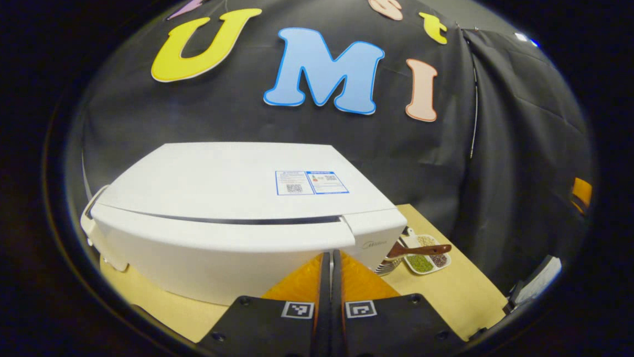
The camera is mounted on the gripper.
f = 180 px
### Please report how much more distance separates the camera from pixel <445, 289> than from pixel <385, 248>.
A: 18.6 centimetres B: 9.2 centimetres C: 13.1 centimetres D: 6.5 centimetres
B

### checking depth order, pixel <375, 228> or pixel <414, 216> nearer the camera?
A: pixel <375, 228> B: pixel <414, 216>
A

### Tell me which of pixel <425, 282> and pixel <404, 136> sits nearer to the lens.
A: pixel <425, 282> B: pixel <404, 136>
A

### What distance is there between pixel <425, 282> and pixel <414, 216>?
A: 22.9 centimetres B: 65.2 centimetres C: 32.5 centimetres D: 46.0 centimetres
C

